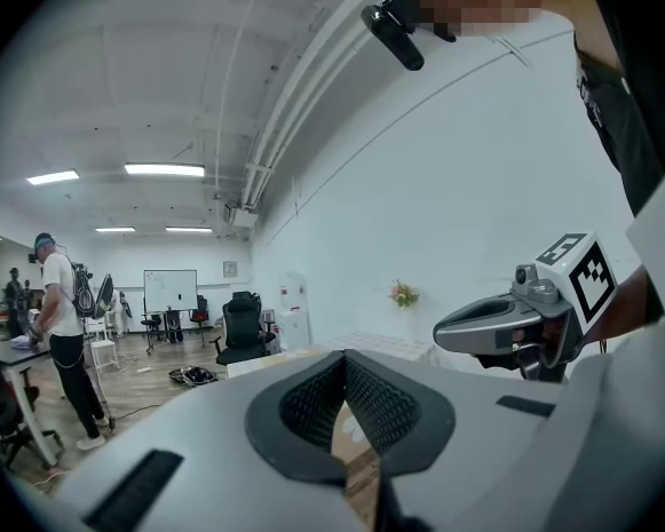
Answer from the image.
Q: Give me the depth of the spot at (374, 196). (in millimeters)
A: approximately 1160 millimeters
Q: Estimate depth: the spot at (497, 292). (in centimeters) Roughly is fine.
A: approximately 56 centimeters
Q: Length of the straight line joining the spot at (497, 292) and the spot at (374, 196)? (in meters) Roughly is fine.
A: approximately 0.94 meters
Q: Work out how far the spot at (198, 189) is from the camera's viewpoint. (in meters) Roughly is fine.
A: approximately 3.05 meters
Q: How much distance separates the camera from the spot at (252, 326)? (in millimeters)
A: approximately 2085 millimeters
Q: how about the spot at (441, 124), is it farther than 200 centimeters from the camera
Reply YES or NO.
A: NO
